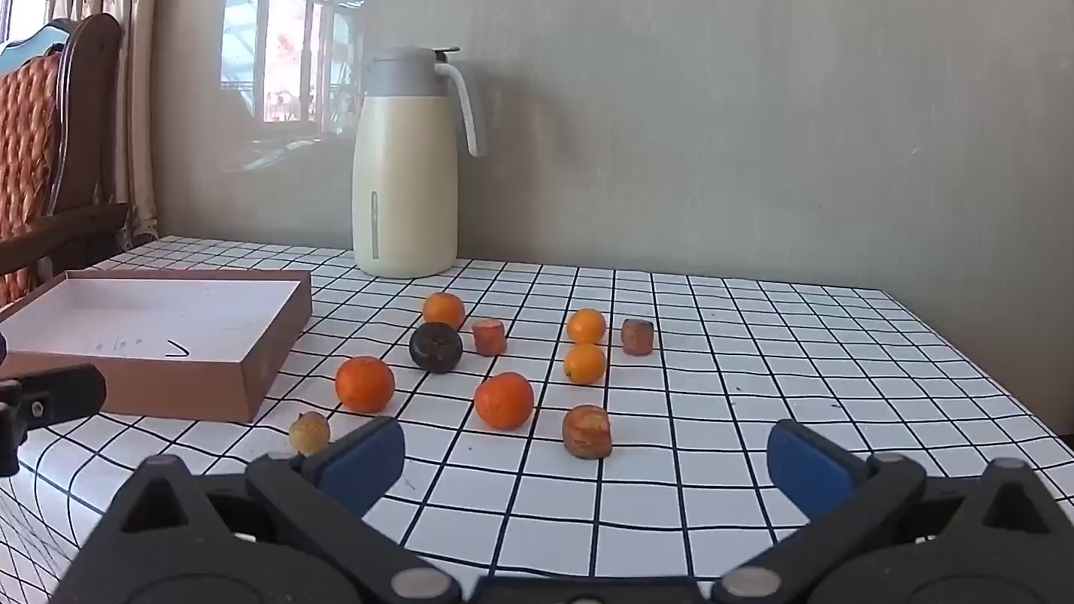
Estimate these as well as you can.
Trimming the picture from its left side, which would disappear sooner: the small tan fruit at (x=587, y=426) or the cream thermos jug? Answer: the cream thermos jug
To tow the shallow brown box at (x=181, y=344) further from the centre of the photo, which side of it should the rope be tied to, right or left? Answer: left
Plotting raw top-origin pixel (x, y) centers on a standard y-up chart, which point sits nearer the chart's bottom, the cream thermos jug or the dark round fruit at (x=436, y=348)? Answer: the cream thermos jug
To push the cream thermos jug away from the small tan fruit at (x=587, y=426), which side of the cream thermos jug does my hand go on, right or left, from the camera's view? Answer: right
